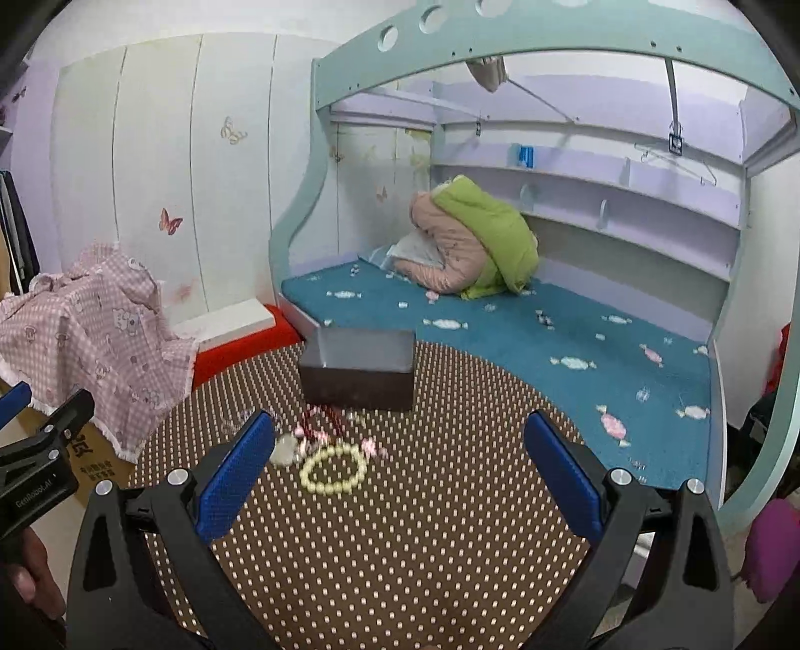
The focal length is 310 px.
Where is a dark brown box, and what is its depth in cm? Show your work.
Location: (356, 369)
Edge pixels: (298, 365), (413, 371)
Size in pixels = sqrt((413 - 298)^2 + (371 - 365)^2) = 115 px
True size: about 13.9 cm
Distance from the camera = focal length * true size / size in pixels = 310 * 13.9 / 115 = 37.5 cm
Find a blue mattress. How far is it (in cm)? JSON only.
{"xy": [595, 364], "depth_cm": 92.1}
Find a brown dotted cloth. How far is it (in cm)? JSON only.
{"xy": [454, 547], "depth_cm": 21.9}
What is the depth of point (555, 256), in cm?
153.2
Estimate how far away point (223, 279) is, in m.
1.355
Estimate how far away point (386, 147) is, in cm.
165.8
